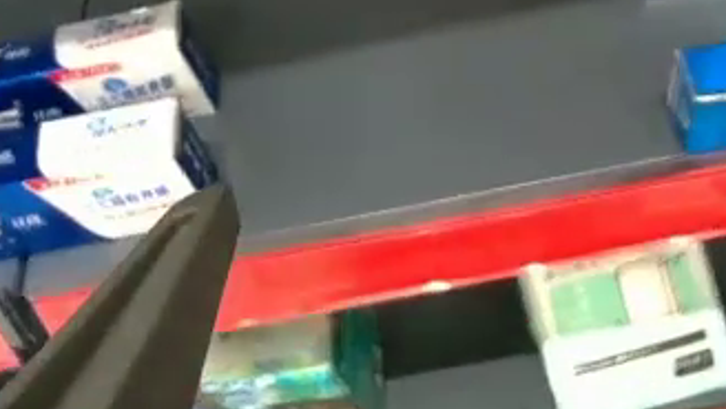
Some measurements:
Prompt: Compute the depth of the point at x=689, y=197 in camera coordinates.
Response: It's 34.4 cm away.

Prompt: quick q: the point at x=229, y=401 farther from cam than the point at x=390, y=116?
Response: Yes

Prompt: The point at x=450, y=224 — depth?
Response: Depth: 35.9 cm.

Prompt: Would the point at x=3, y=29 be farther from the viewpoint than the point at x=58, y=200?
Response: Yes

